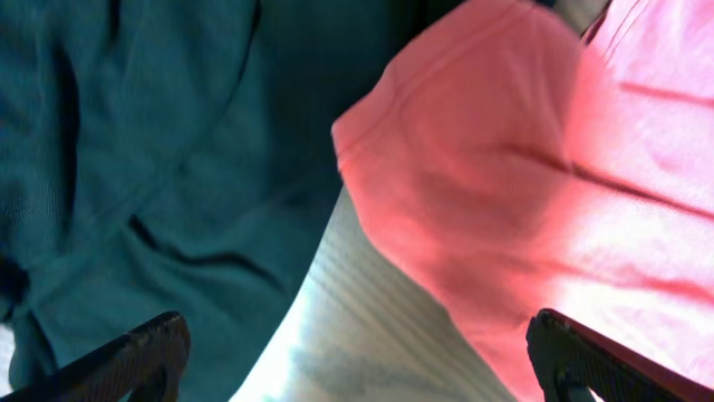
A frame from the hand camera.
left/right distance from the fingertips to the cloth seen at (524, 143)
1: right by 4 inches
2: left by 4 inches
1
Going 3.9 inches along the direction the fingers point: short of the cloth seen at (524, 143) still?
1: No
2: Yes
2
